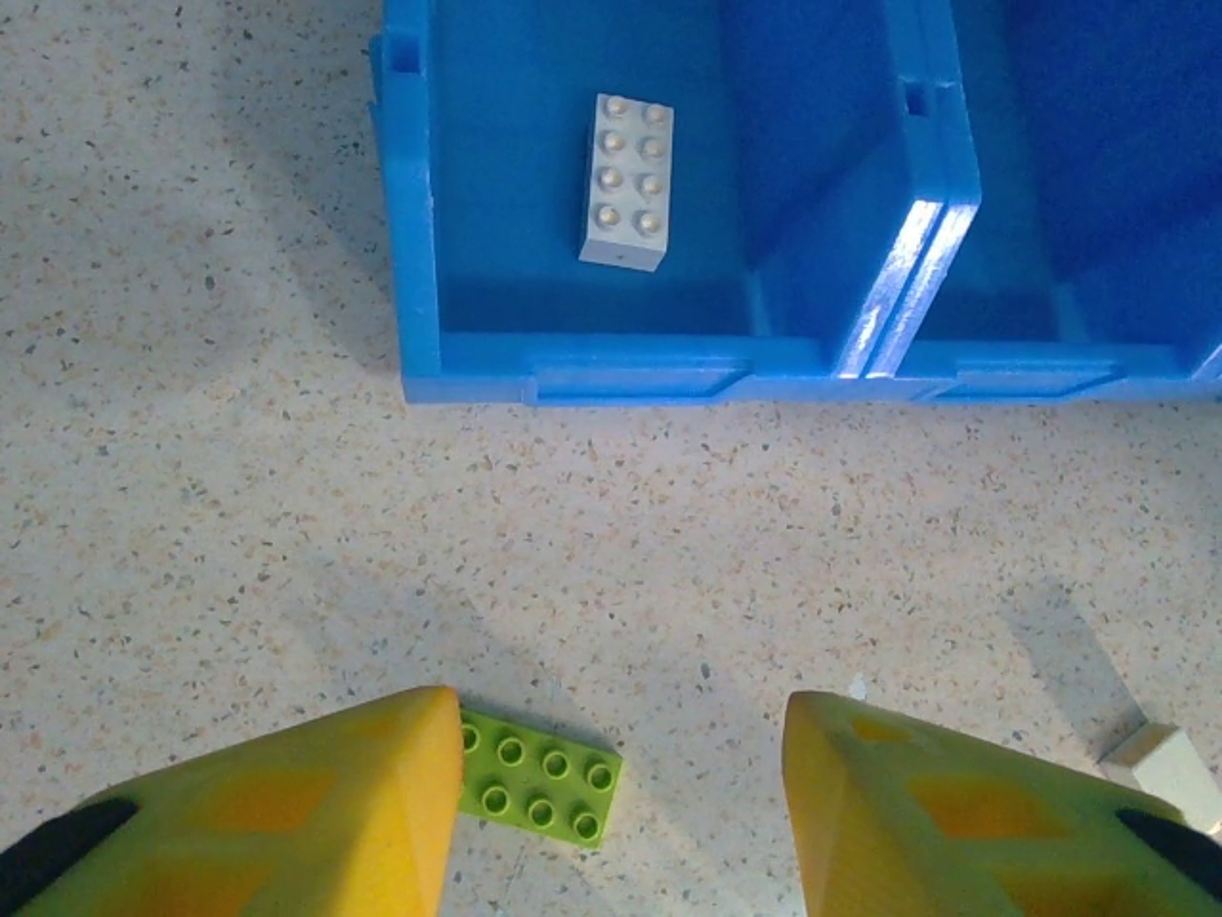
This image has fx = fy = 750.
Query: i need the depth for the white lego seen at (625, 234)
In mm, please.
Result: 283 millimeters.
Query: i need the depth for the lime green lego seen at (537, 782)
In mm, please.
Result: 250 millimeters.
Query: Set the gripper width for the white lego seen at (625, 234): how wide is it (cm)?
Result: 3.1 centimeters.
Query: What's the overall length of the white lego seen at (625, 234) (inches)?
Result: 2.6 inches.
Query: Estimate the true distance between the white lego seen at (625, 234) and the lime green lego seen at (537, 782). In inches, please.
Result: 7.9 inches.
